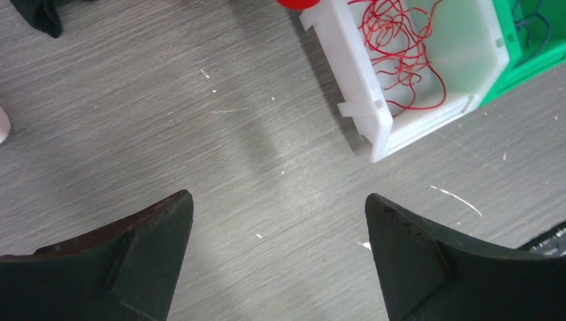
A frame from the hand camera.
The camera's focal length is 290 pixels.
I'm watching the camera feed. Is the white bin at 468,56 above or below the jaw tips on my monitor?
above
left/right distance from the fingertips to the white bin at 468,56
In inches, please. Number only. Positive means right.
+6.4
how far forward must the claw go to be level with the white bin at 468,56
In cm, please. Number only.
14.6
